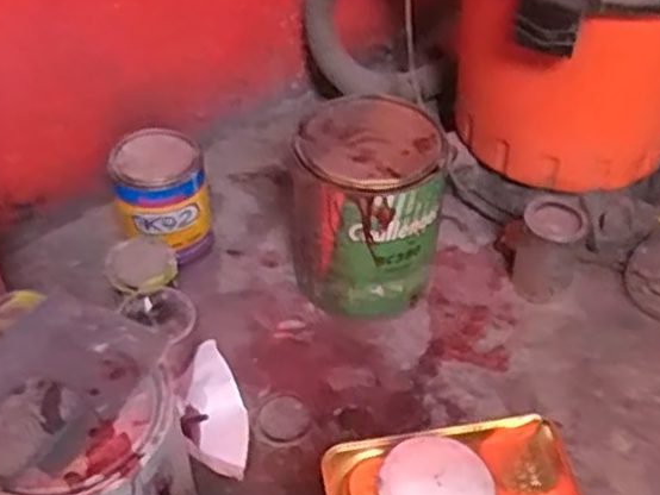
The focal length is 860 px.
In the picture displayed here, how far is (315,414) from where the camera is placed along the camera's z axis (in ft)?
2.968

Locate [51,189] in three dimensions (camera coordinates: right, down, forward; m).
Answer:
(-0.335, -0.069, 1.066)

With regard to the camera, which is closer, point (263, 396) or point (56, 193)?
point (263, 396)

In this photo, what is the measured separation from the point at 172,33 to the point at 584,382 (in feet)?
2.100

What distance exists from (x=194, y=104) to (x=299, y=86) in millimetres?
178

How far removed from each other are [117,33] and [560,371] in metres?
0.637

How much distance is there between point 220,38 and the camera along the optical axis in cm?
112.6

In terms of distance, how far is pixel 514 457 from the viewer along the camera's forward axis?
22.74 inches

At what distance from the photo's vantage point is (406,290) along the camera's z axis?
3.165ft

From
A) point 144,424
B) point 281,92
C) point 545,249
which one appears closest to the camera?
point 144,424

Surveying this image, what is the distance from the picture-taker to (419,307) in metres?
1.004

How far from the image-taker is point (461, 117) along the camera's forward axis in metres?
1.115

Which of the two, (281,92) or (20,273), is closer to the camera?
(20,273)

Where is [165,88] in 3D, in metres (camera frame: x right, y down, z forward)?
(-0.207, -0.200, 1.112)

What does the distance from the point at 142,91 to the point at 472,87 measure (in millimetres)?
409

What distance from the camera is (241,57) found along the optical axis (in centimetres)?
116.6

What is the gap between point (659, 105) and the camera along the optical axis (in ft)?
3.332

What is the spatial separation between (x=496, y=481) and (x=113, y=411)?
11.63 inches

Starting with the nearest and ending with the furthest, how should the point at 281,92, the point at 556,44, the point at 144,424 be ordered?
the point at 144,424
the point at 556,44
the point at 281,92

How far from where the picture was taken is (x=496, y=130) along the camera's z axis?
1.077 m

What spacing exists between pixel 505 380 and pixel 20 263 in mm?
602

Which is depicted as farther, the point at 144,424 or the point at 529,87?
the point at 529,87

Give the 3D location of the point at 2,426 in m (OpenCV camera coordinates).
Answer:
(-0.233, 0.128, 0.623)
